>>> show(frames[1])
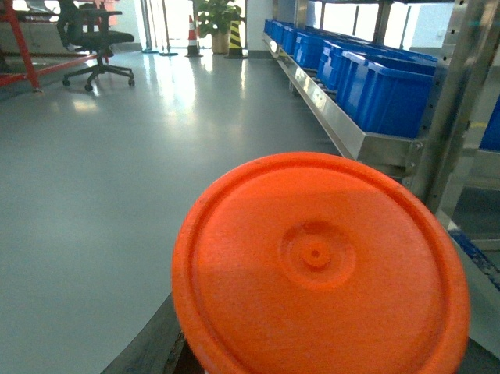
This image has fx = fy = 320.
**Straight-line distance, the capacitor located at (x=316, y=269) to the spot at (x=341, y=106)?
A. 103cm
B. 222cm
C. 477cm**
A

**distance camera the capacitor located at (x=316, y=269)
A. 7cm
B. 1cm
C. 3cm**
A

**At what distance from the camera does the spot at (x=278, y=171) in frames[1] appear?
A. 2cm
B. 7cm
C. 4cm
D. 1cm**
B

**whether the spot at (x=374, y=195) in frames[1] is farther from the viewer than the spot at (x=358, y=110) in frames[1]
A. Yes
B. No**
B

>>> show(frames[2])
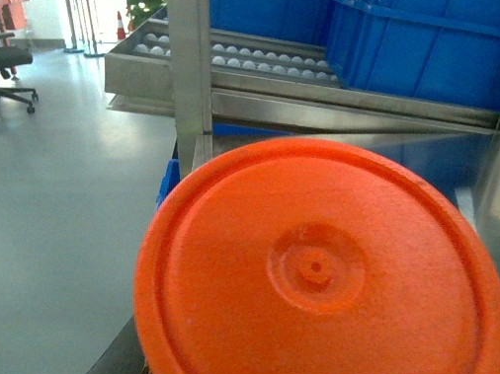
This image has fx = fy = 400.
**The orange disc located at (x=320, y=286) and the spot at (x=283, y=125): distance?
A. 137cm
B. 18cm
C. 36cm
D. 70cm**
D

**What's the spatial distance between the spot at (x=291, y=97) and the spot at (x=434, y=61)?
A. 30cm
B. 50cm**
A

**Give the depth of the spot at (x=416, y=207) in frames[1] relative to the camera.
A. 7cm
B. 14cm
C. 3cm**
A

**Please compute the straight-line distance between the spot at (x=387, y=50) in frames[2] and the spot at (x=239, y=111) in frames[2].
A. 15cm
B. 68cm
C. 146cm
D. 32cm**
D

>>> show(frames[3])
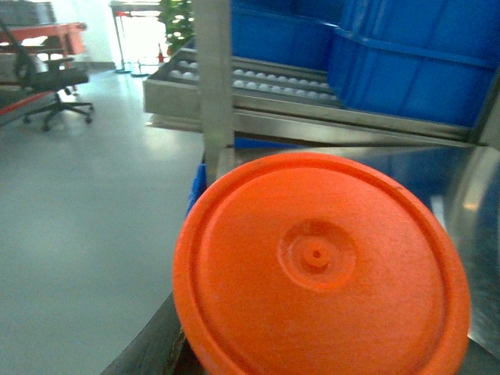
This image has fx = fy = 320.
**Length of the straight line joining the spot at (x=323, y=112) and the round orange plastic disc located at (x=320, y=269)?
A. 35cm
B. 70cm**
B

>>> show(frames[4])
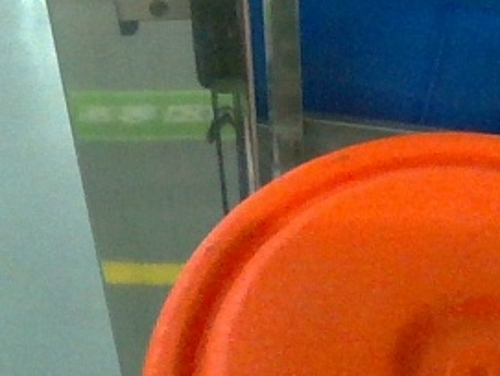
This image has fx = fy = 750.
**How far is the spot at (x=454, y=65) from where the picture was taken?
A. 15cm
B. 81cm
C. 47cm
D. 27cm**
B

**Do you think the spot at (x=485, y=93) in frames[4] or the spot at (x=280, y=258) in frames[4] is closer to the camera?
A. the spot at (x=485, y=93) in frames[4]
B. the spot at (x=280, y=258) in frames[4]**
B

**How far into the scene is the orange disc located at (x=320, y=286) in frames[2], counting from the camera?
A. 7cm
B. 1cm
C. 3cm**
A

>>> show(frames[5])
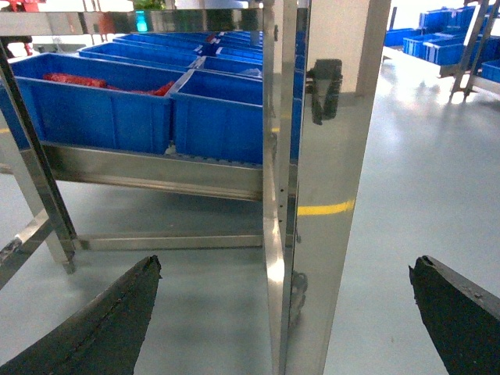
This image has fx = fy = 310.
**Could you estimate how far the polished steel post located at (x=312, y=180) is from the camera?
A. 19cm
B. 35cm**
A

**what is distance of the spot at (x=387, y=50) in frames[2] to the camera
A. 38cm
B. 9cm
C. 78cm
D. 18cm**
C

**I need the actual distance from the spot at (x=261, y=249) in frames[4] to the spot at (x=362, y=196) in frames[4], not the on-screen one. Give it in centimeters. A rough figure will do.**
1cm

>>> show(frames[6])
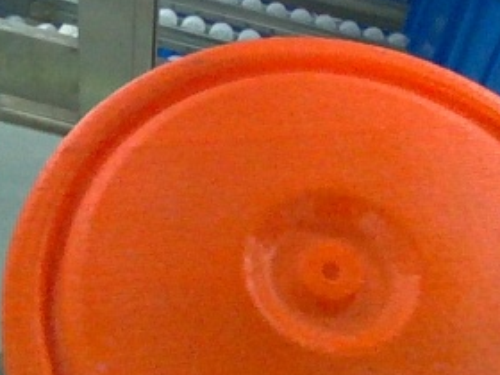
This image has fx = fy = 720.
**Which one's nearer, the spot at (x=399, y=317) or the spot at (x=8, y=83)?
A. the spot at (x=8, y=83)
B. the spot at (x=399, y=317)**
B

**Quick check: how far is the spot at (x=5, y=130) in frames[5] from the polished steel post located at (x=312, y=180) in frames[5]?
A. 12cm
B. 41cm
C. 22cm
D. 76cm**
D

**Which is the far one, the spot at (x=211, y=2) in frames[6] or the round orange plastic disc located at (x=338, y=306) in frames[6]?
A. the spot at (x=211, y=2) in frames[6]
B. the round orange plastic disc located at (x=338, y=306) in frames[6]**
A

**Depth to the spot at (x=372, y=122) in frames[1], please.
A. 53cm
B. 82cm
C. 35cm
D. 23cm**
B

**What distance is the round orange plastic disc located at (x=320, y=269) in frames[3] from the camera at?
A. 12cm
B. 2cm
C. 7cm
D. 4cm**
C

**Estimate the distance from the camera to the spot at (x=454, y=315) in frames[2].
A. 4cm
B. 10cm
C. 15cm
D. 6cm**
D

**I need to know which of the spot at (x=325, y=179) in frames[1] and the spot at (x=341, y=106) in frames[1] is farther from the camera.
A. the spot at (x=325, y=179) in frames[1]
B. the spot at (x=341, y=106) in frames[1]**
B

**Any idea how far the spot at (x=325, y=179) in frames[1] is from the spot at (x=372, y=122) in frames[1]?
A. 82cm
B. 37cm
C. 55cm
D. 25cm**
A

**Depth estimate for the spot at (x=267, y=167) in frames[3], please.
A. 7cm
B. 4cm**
A

